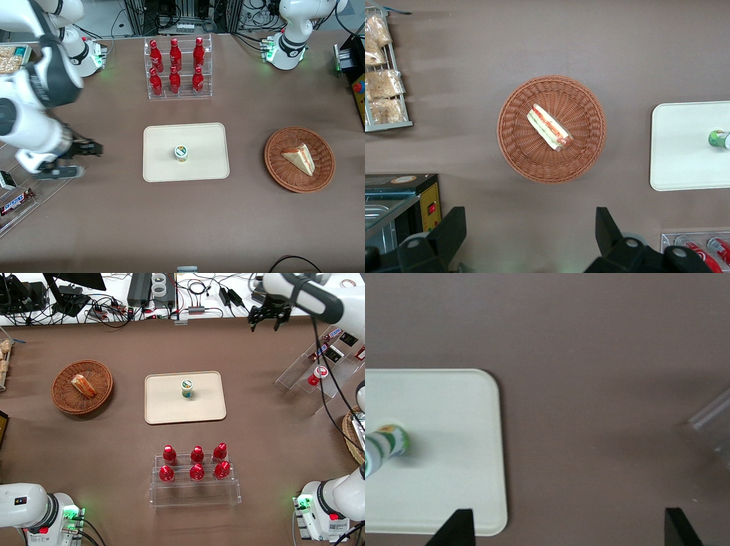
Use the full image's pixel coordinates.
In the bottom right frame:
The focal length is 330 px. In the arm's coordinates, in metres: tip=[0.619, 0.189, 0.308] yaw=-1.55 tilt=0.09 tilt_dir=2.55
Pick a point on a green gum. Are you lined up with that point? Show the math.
Green gum: pixel (368, 451)
Going straight down, the gripper lands at: (597, 391)
Offset right in the image ≈ -0.292 m
Offset up in the image ≈ -0.062 m
Image right, in the arm's axes = (cos(yaw), sin(yaw)) = (cos(-1.55), sin(-1.55)) = (0.021, -1.000)
Image up, in the arm's axes = (-sin(yaw), cos(yaw)) = (1.000, 0.021)
Move = offset right × image right + offset up × image up = -0.292 × (0.021, -1.000) + (-0.062) × (1.000, 0.021) = (-0.068, 0.291) m
Target = tip + move = (0.619, 0.189) + (-0.068, 0.291) = (0.551, 0.480) m
Length of the move = √((-0.068)² + 0.291²) = 0.299 m
Lined up (within 0.02 m)? 0.299 ≥ 0.02, so no
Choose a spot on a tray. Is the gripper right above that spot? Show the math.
Tray: pixel (445, 407)
Going straight down, the gripper lands at: (597, 391)
Offset right in the image ≈ -0.224 m
Offset up in the image ≈ -0.021 m
Image right, in the arm's axes = (cos(yaw), sin(yaw)) = (cos(-1.55), sin(-1.55)) = (0.021, -1.000)
Image up, in the arm's axes = (-sin(yaw), cos(yaw)) = (1.000, 0.021)
Move = offset right × image right + offset up × image up = -0.224 × (0.021, -1.000) + (-0.021) × (1.000, 0.021) = (-0.026, 0.224) m
Target = tip + move = (0.619, 0.189) + (-0.026, 0.224) = (0.593, 0.413) m
Length of the move = √((-0.026)² + 0.224²) = 0.226 m
Lined up (within 0.02 m)? 0.226 ≥ 0.02, so no
